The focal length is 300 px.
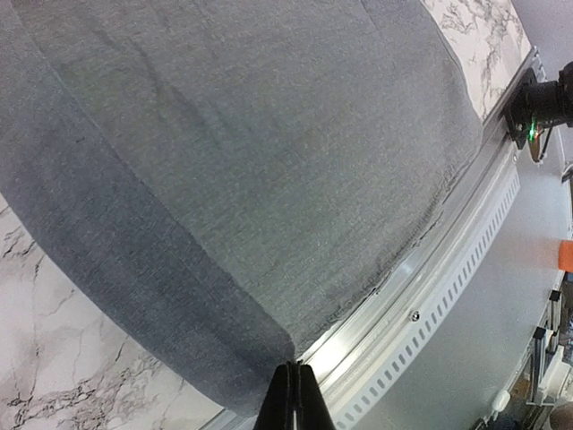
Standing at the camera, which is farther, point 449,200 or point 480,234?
point 480,234

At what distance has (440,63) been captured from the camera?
0.791 ft

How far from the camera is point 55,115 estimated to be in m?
0.114

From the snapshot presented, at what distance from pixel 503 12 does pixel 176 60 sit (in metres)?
0.523

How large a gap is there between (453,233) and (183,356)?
0.857 feet

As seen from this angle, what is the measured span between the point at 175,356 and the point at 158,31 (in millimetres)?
186

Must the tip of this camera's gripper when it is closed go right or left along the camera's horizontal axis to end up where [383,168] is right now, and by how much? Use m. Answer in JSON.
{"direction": "right", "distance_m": 0.067}

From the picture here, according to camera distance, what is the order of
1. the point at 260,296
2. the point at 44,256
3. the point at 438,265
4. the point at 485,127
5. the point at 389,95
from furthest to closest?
1. the point at 485,127
2. the point at 438,265
3. the point at 389,95
4. the point at 260,296
5. the point at 44,256

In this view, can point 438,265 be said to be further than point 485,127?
No

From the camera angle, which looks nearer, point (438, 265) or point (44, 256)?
point (44, 256)

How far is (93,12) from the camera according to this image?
0.117m

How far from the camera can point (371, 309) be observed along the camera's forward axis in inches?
9.03

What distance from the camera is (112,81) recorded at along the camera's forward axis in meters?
0.130

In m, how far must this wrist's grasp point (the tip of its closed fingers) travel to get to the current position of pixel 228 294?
0.082

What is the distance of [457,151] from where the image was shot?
0.807 ft

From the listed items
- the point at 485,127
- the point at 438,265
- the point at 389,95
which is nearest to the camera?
the point at 389,95

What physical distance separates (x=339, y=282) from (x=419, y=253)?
93 millimetres

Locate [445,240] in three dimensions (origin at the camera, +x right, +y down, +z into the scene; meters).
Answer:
(0.148, 0.019, 0.267)

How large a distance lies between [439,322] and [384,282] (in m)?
0.110

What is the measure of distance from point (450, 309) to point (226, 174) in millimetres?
269

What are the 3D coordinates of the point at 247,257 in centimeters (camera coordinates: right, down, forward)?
(-2.6, 2.1, 17.2)

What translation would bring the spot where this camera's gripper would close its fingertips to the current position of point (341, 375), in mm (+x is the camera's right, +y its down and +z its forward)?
(39, 73, 130)

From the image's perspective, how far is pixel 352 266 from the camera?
0.208m

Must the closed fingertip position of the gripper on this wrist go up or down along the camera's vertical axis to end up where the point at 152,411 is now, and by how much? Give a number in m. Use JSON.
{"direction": "down", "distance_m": 0.071}

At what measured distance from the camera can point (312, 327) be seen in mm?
196

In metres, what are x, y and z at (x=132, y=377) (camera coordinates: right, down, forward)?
(-0.097, 0.096, 0.150)

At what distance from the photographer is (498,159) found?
1.024 feet
